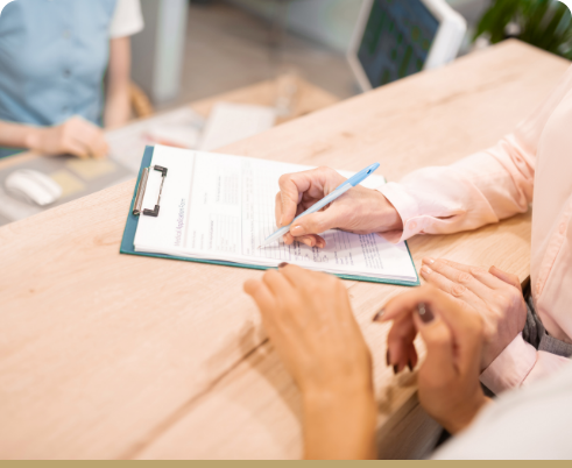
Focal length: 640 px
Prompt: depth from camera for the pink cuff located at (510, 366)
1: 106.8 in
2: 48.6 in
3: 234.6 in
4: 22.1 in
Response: 4

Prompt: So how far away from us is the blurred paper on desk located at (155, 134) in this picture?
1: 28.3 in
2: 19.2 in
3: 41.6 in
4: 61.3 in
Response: 3

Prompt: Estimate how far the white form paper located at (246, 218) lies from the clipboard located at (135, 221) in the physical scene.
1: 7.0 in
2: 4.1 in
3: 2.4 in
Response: 2

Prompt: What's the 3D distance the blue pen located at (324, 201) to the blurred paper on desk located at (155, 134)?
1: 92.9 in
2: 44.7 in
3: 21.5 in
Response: 3

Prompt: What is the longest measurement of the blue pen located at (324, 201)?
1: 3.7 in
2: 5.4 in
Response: 2

